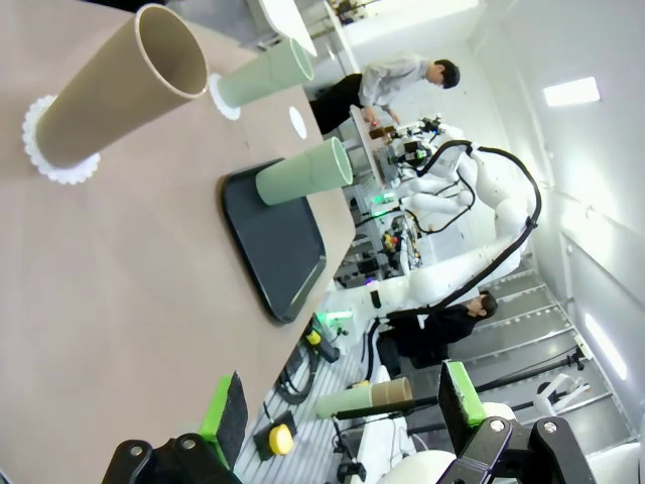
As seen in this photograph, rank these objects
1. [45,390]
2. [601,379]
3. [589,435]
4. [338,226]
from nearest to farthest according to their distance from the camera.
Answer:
[45,390] → [338,226] → [589,435] → [601,379]

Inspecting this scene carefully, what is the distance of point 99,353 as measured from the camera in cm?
27.4

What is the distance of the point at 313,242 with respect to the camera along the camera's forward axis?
2.731ft

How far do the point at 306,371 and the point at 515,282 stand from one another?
472.0 centimetres

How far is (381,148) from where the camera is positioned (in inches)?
103.18

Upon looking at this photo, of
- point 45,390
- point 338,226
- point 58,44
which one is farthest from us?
point 338,226

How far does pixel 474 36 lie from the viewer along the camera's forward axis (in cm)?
417.6

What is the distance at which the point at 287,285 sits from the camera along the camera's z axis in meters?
0.65

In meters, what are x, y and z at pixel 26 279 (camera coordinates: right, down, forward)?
(-0.235, 0.025, 0.224)

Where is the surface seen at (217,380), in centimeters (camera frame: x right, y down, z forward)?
(-12.6, 16.0, 41.1)

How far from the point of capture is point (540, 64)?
291.6 centimetres

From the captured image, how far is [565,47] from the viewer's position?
2.35m

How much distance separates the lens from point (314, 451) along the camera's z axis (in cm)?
84.1

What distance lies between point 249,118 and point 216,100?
0.12 meters

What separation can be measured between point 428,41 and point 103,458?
16.419 feet

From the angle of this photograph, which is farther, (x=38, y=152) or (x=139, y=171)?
(x=139, y=171)

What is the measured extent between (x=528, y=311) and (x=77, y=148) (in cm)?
485.4

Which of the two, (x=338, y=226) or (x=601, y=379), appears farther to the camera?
(x=601, y=379)

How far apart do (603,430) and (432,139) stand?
2965mm

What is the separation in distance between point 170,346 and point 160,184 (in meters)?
0.19

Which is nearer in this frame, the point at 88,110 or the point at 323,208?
the point at 88,110

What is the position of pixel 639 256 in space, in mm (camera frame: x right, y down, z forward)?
(2512, 70, 2123)

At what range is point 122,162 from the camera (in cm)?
35.9
